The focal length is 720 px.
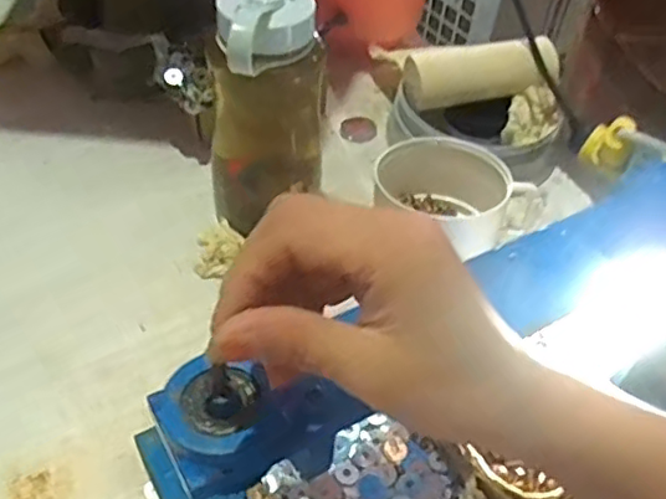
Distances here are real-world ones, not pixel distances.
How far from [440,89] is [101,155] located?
328 millimetres

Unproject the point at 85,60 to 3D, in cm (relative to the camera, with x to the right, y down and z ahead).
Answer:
(-25.3, -19.4, 73.8)

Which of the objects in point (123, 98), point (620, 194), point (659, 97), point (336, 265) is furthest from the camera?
point (659, 97)

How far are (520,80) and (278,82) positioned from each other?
27.3cm

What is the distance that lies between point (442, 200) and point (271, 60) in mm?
221

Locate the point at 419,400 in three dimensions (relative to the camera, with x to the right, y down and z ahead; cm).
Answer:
(3.0, 5.3, 25.1)

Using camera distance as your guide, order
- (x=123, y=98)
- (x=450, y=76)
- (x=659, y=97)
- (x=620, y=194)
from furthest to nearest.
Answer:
(x=659, y=97) > (x=123, y=98) > (x=450, y=76) > (x=620, y=194)

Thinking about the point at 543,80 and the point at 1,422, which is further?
the point at 543,80

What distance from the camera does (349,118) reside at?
0.746 metres

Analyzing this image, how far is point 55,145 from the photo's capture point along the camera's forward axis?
69.9cm

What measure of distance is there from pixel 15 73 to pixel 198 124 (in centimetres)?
22.2

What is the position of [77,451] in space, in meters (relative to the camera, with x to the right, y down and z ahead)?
(-0.170, 0.134, 0.483)

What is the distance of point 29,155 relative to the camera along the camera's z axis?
685 mm

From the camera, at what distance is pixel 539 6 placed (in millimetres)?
1706

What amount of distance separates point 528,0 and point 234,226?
135.8cm

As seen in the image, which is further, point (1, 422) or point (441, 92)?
point (441, 92)

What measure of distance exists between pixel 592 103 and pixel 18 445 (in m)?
1.058

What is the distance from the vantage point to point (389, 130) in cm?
72.6

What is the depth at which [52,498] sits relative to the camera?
0.464m

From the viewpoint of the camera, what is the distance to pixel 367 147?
717 millimetres

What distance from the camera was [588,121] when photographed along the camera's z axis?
125.7 cm

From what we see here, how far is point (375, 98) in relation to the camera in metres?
0.771

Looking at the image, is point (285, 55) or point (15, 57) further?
point (15, 57)
